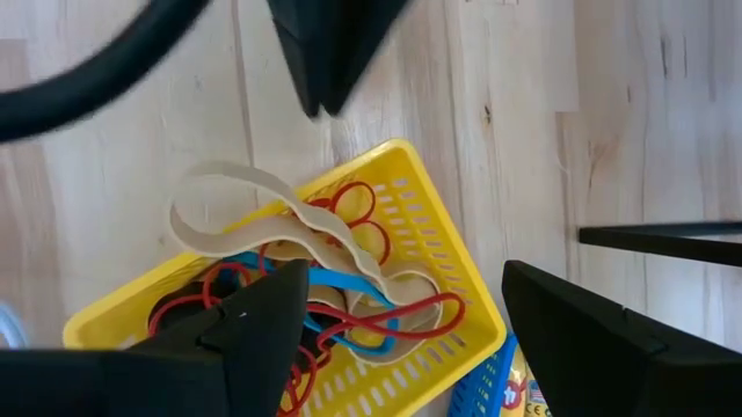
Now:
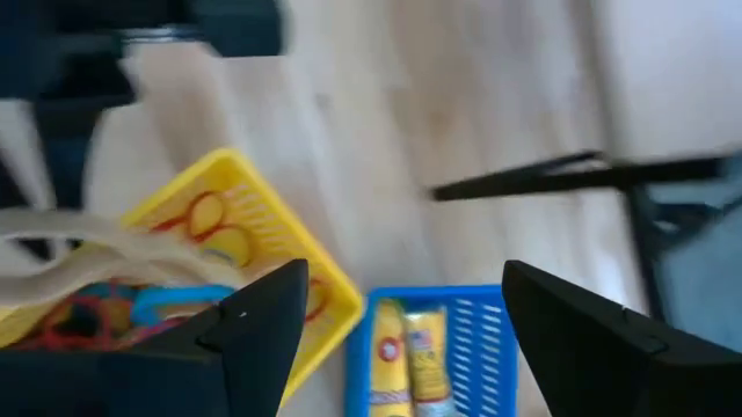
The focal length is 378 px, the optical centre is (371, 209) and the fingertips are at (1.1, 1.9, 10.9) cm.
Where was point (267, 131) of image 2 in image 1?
[428, 134]
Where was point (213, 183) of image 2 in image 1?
[368, 175]
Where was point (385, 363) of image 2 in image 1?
[502, 409]
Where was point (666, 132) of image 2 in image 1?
out of view
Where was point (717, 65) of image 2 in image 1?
out of view
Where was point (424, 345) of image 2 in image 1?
[543, 399]
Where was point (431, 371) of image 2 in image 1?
out of view
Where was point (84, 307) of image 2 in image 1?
[230, 271]
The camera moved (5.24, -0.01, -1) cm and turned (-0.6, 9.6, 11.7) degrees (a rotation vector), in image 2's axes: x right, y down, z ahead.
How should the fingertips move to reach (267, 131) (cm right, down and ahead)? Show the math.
In image 1: (428, 134)
Lens distortion: small
Without the rotation = (428, 134) rotated by (0.6, -9.6, -11.7) degrees = (348, 127)
Parallax in x = 348 - 267 = 81 px
Pixels from centre = 348 - 371 = -23 px
Depth = (focal length * move right - pixels from centre * move ahead) / parallax = (378 * 5.24 - (-23) * (-1)) / 81 = (1980.72 - 23) / 81 = 1957.72 / 81 = 24.2 cm
Right of the camera = (x - centre x) * depth / focal length = (267 - 371) * 24.2 / 378 = -6.7 cm
Down from the camera = (y - centre y) * depth / focal length = (131 - 209) * 24.2 / 378 = -5.0 cm
From the fingertips = (right, down, depth) - fingertips = (-6.7, -5.0, 24.2) - (1.1, 1.9, 10.9) = (-7.8, -6.9, 13.3) cm
Between the fingers? no
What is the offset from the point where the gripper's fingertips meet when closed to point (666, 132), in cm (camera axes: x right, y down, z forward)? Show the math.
In image 1: out of view, so can't triangulate
Depth ≈ 17.6 cm
Right of the camera ≈ 13.9 cm
Down from the camera ≈ -3.7 cm
From the fingertips = (right, down, depth) - fingertips = (13.9, -3.7, 17.6) - (1.1, 1.9, 10.9) = (12.8, -5.6, 6.7) cm
Between the fingers? no
